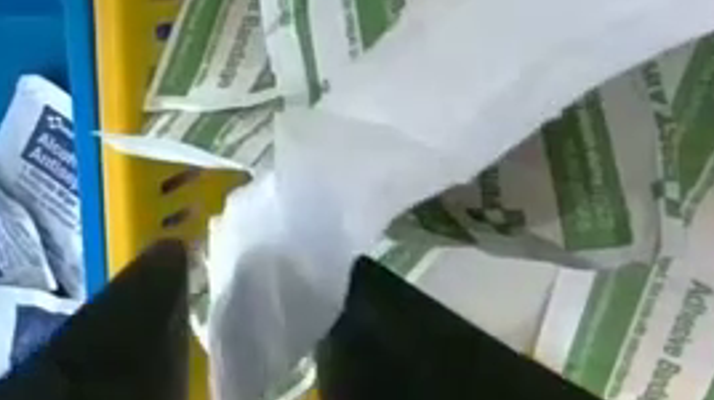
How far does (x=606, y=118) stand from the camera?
11.6 centimetres

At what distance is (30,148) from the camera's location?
0.671 ft

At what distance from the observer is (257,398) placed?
3.95 inches

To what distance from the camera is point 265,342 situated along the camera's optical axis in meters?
0.10

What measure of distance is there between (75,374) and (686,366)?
0.340 feet

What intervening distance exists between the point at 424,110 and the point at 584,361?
0.08m

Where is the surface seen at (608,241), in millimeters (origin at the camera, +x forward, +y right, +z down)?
(121, 32, 5)

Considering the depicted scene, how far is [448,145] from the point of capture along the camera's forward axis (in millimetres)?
89

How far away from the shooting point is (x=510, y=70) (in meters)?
0.09

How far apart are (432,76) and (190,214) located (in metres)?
0.08

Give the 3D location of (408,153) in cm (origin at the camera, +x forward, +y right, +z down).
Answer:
(9.0, 0.5, -0.5)

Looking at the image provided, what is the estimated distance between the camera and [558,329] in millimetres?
152

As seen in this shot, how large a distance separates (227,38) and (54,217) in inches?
3.82

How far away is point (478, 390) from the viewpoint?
72 millimetres

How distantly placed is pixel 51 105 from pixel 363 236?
134 millimetres

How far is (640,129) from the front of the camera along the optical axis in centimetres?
11.7

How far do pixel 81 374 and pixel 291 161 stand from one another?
0.04m

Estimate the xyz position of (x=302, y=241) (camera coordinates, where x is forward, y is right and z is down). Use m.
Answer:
(0.091, -0.006, 0.004)
